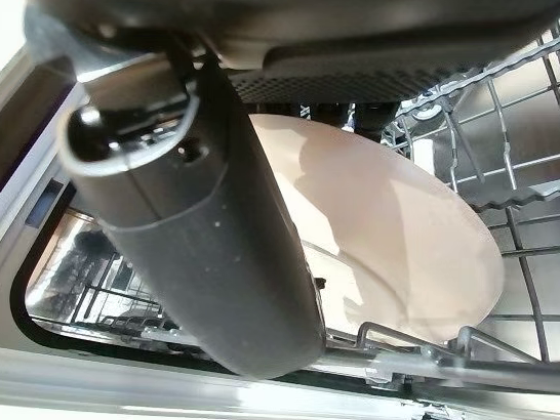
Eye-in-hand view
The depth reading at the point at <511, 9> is 4.5 centimeters.
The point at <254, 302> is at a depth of 7.0 centimeters.
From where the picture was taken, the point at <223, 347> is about 7.7 centimeters away.
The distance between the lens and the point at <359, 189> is 11.7 centimeters.
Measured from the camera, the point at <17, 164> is 19.0 centimeters away.
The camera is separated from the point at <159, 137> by 5.2 centimeters.
